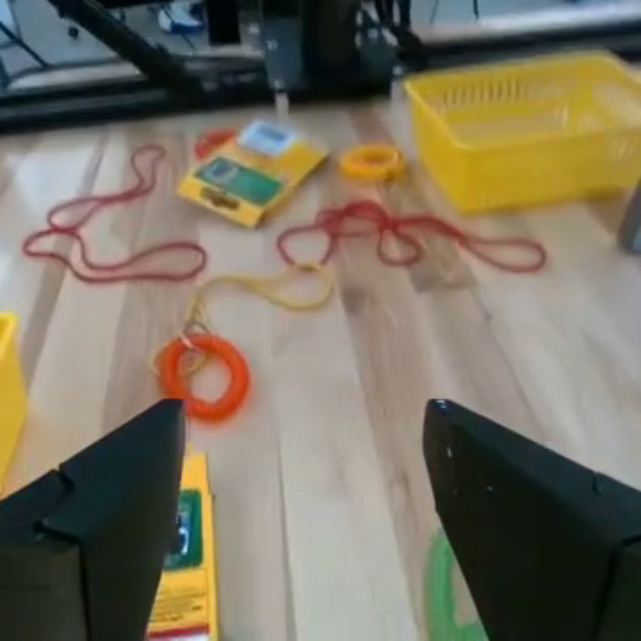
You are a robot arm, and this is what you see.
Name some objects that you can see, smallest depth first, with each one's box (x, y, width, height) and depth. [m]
1. yellow crayon box: [148, 452, 71, 189], 0.214 m
2. orange ring: [158, 333, 91, 89], 0.297 m
3. yellow string: [183, 262, 152, 112], 0.357 m
4. red string: [276, 199, 271, 75], 0.400 m
5. yellow crayon box: [178, 119, 148, 109], 0.425 m
6. red string: [21, 144, 187, 141], 0.494 m

